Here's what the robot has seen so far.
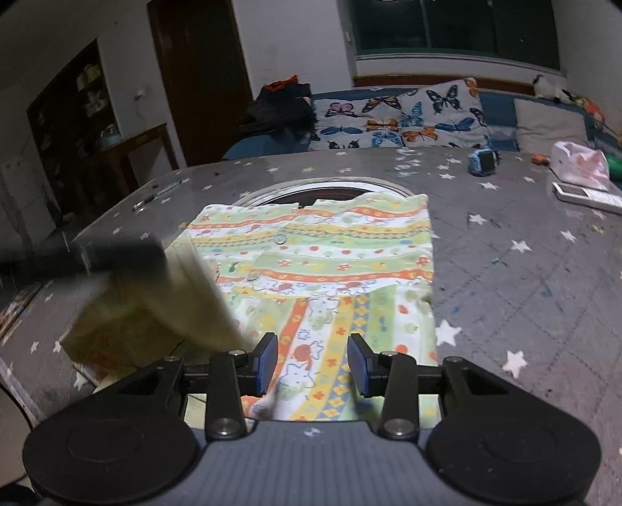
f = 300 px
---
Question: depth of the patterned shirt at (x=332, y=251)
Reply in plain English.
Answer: The patterned shirt at (x=332, y=251) is at a depth of 31.5 centimetres.

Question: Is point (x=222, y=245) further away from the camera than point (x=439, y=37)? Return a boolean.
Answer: false

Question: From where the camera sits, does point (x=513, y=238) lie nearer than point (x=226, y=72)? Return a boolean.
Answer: true

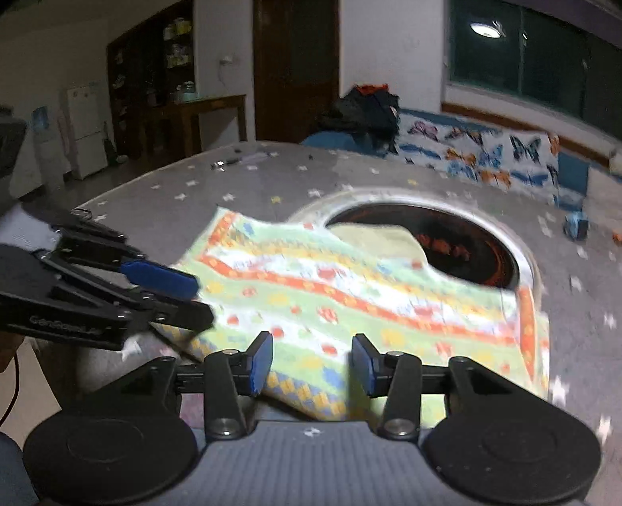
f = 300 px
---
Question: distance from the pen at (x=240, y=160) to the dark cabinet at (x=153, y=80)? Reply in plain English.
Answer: Measured in 3D, the distance from the pen at (x=240, y=160) to the dark cabinet at (x=153, y=80) is 384.2 centimetres.

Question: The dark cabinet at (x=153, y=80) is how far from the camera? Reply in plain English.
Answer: The dark cabinet at (x=153, y=80) lies at roughly 311.4 centimetres from the camera.

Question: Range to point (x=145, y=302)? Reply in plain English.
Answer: Seen from the camera, point (x=145, y=302) lies at a depth of 13.9 centimetres.

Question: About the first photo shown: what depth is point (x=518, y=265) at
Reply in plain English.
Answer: The scene depth at point (x=518, y=265) is 24.1 centimetres.

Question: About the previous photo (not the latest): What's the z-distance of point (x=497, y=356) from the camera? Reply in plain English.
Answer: The camera sees point (x=497, y=356) at a depth of 17.1 centimetres.

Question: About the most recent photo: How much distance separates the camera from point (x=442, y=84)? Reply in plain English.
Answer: Point (x=442, y=84) lies at roughly 182.4 centimetres from the camera.

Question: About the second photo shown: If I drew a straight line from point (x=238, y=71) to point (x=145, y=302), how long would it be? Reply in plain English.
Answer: The segment joining point (x=238, y=71) and point (x=145, y=302) has a length of 301.5 centimetres.

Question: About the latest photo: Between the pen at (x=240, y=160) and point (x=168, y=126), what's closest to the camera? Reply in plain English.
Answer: Of the two, the pen at (x=240, y=160) and point (x=168, y=126), the one nearest the camera is the pen at (x=240, y=160).

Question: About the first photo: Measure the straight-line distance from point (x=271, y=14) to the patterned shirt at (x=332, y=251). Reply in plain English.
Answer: Between point (x=271, y=14) and the patterned shirt at (x=332, y=251), the distance is 231.8 centimetres.

